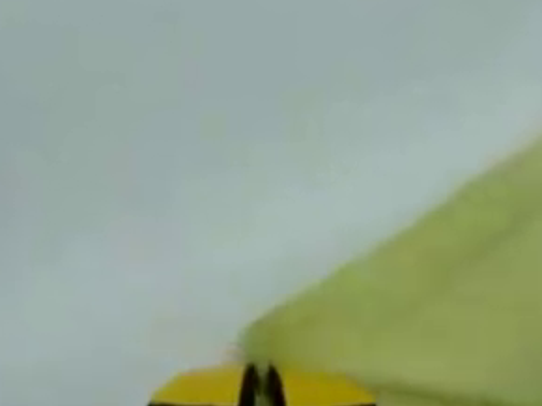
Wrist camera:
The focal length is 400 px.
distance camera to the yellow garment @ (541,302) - 15 cm.
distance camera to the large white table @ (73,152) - 16 cm.
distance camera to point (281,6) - 22 cm.
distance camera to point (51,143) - 16 cm.
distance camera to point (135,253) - 14 cm.
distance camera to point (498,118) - 20 cm.
